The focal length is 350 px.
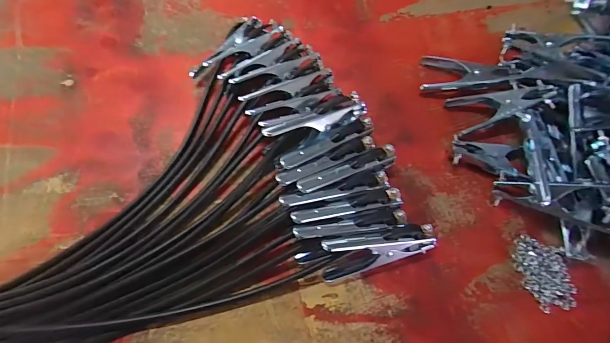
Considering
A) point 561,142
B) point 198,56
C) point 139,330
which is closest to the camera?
point 139,330

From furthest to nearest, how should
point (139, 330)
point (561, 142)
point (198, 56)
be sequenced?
point (198, 56) > point (561, 142) > point (139, 330)

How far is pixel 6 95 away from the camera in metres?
0.50

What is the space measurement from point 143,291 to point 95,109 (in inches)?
10.37

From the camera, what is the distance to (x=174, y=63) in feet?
1.73

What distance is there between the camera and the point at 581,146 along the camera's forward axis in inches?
16.36

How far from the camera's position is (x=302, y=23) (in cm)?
55.2

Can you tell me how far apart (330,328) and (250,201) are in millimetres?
176

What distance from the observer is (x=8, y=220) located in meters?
0.43

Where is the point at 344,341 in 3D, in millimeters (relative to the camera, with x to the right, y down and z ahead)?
(45, 192, 398)

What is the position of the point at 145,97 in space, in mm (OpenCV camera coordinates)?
(-229, -106, 504)

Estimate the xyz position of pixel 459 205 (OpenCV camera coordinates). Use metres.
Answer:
(0.198, 0.044, 0.451)

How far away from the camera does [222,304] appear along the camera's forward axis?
407mm

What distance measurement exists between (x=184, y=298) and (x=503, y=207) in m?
0.41

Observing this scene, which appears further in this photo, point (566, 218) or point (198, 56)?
point (198, 56)

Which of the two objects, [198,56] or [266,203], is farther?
[198,56]

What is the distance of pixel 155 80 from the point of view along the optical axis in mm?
515

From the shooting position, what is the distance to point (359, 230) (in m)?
0.40

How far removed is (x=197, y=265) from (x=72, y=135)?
0.25 metres

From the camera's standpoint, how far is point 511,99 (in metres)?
0.47

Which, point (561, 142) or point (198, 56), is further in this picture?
point (198, 56)

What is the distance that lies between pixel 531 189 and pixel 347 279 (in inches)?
9.79

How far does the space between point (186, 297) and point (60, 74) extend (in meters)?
0.37
